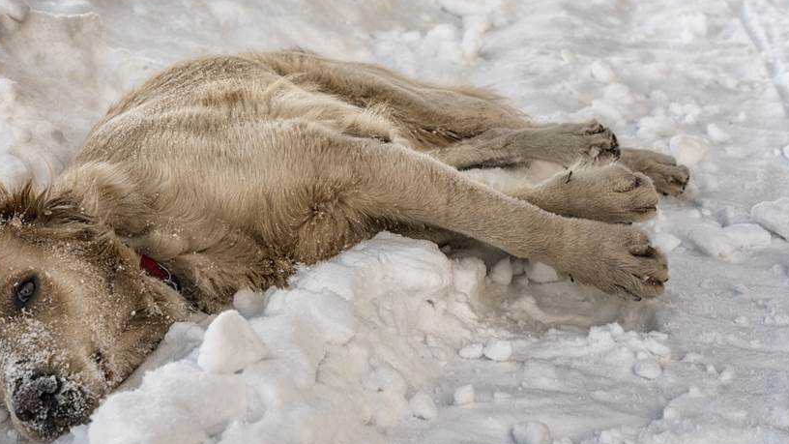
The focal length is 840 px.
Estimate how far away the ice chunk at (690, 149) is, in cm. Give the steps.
Edges: (669, 148), (707, 148)
Physical size ~ 17.7 cm
Size in the image = 707 - 669 = 38 px
Depth = focal length * physical size / size in the image = 840 * 17.7 / 38 = 391.3 cm
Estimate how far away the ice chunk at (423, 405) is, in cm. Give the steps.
Edges: (408, 406), (437, 406)
Physical size ~ 8.1 cm
Size in the image = 437 - 408 = 29 px
Depth = focal length * physical size / size in the image = 840 * 8.1 / 29 = 234.6 cm
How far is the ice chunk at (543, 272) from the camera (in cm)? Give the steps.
Edges: (524, 269), (562, 278)
Physical size ~ 15.0 cm
Size in the image = sqrt((562 - 524)**2 + (278 - 269)**2) = 39 px
Depth = focal length * physical size / size in the image = 840 * 15.0 / 39 = 323.1 cm
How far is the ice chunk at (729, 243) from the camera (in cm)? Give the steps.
Edges: (686, 238), (771, 241)
Physical size ~ 32.1 cm
Size in the image = sqrt((771 - 686)**2 + (241 - 238)**2) = 85 px
Depth = focal length * physical size / size in the image = 840 * 32.1 / 85 = 317.2 cm
